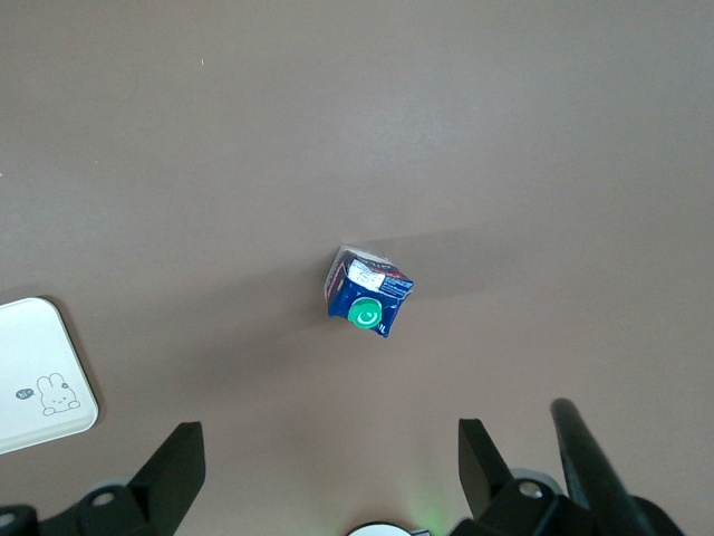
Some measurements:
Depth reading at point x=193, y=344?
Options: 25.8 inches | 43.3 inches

25.8 inches

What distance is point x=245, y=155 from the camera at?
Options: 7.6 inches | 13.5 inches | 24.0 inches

24.0 inches

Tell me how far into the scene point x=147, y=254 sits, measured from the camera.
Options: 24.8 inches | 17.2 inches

24.8 inches

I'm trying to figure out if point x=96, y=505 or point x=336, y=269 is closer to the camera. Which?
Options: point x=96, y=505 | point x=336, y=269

point x=96, y=505

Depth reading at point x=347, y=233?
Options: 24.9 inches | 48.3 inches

24.9 inches

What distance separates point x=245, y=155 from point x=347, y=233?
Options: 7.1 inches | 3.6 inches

7.1 inches

